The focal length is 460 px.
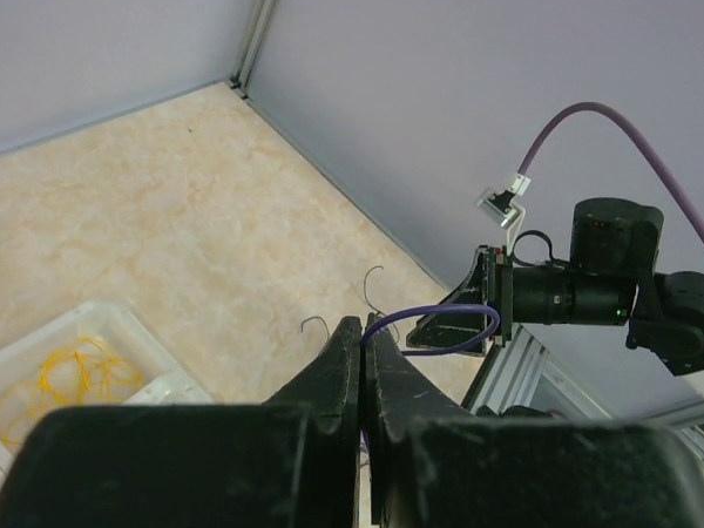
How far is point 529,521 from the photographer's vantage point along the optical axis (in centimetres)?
2.9

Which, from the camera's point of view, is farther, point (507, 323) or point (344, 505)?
point (507, 323)

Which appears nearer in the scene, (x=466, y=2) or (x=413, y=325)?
(x=466, y=2)

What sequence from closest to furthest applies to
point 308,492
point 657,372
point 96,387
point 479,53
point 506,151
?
1. point 308,492
2. point 96,387
3. point 479,53
4. point 506,151
5. point 657,372

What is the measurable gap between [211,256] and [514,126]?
0.49 meters

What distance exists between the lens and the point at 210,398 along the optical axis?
562 millimetres

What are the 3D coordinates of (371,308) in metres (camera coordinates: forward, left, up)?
(0.750, -0.032, -0.072)

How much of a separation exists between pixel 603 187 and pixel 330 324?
0.45m

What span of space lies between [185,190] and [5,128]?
0.761 feet

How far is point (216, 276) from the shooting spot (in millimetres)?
654

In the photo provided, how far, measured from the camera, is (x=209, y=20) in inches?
29.37

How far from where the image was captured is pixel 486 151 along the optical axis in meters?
0.74

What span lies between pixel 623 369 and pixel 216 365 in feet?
2.31

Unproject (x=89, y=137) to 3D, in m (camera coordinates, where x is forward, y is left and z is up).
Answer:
(0.679, 0.386, 0.186)

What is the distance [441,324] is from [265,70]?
2.235ft

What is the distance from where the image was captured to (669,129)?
580 millimetres

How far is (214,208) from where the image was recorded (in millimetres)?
713

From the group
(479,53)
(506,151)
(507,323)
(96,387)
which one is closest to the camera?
(507,323)

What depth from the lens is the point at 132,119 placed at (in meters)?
0.73

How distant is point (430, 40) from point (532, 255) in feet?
1.28

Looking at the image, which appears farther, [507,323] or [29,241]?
[29,241]

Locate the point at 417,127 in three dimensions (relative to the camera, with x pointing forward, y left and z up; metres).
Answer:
(0.782, -0.111, 0.233)

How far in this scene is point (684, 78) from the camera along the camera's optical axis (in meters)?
0.54
